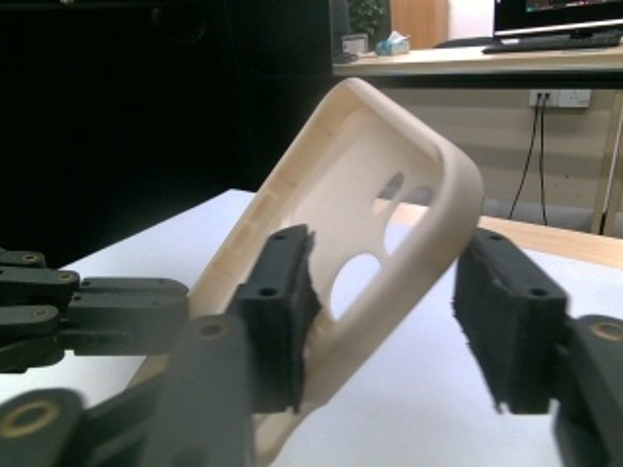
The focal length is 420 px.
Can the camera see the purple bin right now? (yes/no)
No.
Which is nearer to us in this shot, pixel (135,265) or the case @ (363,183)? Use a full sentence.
Pixel (135,265) and the case @ (363,183) differ in depth, and the closer of them is the case @ (363,183).
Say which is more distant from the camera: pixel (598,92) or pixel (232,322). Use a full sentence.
Depth comparison of pixel (598,92) and pixel (232,322): the farther is pixel (598,92).
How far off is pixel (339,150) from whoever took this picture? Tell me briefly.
The distance from the camera to pixel (339,150) is 0.155 meters.
